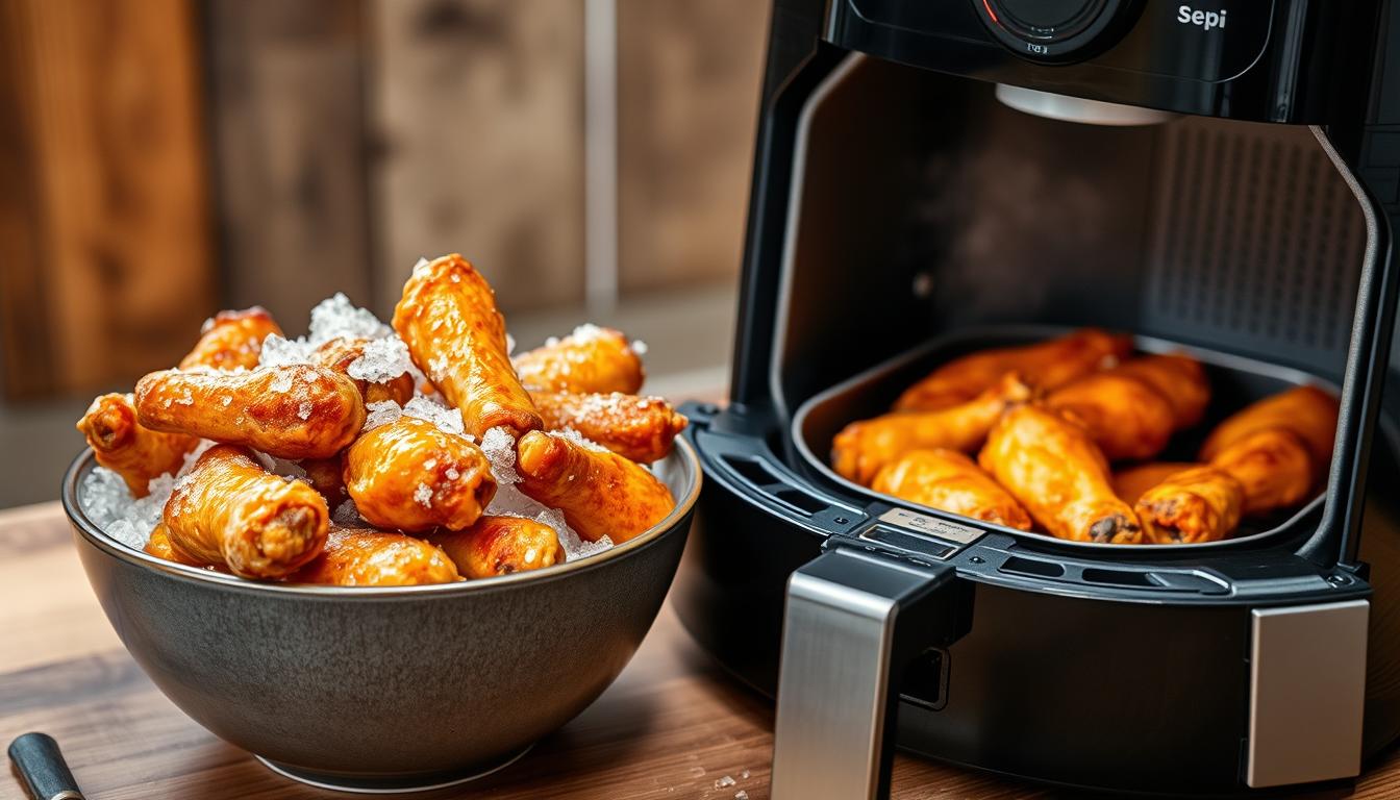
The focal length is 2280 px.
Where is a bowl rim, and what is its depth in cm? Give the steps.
Pixel: (374, 593)
Edge pixels: (89, 543), (682, 526)
Size in the image = sqrt((682 - 89)^2 + (543 - 526)^2) = 593 px
True size: about 22.3 cm
Distance = focal length * true size / size in the image = 2280 * 22.3 / 593 = 85.7 cm
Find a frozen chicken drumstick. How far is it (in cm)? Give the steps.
Pixel: (256, 409)
Edge pixels: (136, 398), (363, 415)
Size in the image = sqrt((363 - 136)^2 + (415 - 398)^2) = 228 px
True size: about 8.5 cm
Distance = focal length * true size / size in the image = 2280 * 8.5 / 228 = 85.0 cm
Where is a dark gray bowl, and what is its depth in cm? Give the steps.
Pixel: (388, 650)
Edge pixels: (136, 656), (646, 633)
Size in the image = sqrt((646 - 136)^2 + (656 - 633)^2) = 511 px
True size: about 19.0 cm
Distance = focal length * true size / size in the image = 2280 * 19.0 / 511 = 84.8 cm
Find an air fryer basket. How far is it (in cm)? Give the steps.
Pixel: (959, 342)
Edge pixels: (804, 405), (1333, 393)
Size in the image = sqrt((1333 - 804)^2 + (405 - 393)^2) = 529 px
True size: about 25.3 cm
Distance = focal length * true size / size in the image = 2280 * 25.3 / 529 = 109.0 cm
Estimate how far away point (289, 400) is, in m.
0.845
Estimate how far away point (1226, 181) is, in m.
1.077
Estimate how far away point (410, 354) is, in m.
0.915
